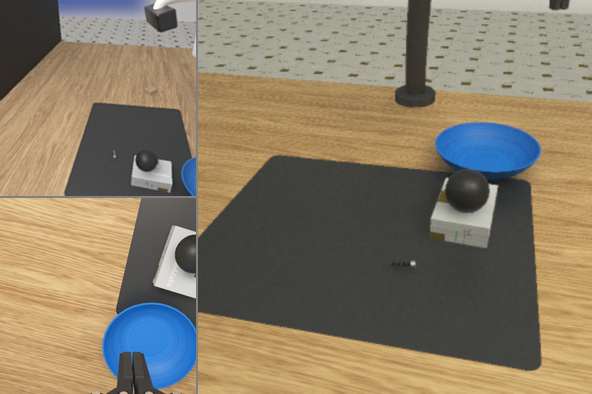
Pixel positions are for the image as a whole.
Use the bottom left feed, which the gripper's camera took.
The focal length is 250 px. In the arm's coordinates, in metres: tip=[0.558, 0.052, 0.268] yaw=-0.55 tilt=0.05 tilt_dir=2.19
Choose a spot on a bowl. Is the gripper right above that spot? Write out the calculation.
Bowl: pixel (155, 340)
Going straight down, the gripper lands at: (130, 280)
Offset right in the image: about 0.047 m
Offset up in the image: about -0.113 m
Image right, in the arm's axes = (cos(yaw), sin(yaw)) = (cos(-0.55), sin(-0.55)) = (0.853, -0.523)
Image up, in the arm's axes = (-sin(yaw), cos(yaw)) = (0.523, 0.853)
Move = offset right * image right + offset up * image up = 0.047 * (0.853, -0.523) + (-0.113) * (0.523, 0.853) = (-0.019, -0.121) m
Goal = tip + move = (0.558, 0.052) + (-0.019, -0.121) = (0.539, -0.069) m
Length of the move = sqrt((-0.019)^2 + (-0.121)^2) = 0.122 m
Lined up (within 0.02 m)? 0.122 >= 0.02, so no
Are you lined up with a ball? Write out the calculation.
Ball: pixel (195, 254)
Going straight down, the gripper lands at: (130, 280)
Offset right in the image: about 0.086 m
Offset up in the image: about 0.059 m
Image right, in the arm's axes = (cos(yaw), sin(yaw)) = (cos(-0.55), sin(-0.55)) = (0.853, -0.523)
Image up, in the arm's axes = (-sin(yaw), cos(yaw)) = (0.523, 0.853)
Move = offset right * image right + offset up * image up = 0.086 * (0.853, -0.523) + 0.059 * (0.523, 0.853) = (0.104, 0.005) m
Goal = tip + move = (0.558, 0.052) + (0.104, 0.005) = (0.662, 0.057) m
Length of the move = sqrt(0.104^2 + 0.005^2) = 0.104 m
Lined up (within 0.02 m)? 0.104 >= 0.02, so no
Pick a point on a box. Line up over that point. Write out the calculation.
Box: pixel (172, 272)
Going straight down, the gripper lands at: (130, 280)
Offset right in the image: about 0.067 m
Offset up in the image: about 0.022 m
Image right, in the arm's axes = (cos(yaw), sin(yaw)) = (cos(-0.55), sin(-0.55)) = (0.853, -0.523)
Image up, in the arm's axes = (-sin(yaw), cos(yaw)) = (0.523, 0.853)
Move = offset right * image right + offset up * image up = 0.067 * (0.853, -0.523) + 0.022 * (0.523, 0.853) = (0.069, -0.016) m
Goal = tip + move = (0.558, 0.052) + (0.069, -0.016) = (0.627, 0.036) m
Length of the move = sqrt(0.069^2 + (-0.016)^2) = 0.071 m
Already lined up (within 0.02 m)? 0.071 >= 0.02, so no
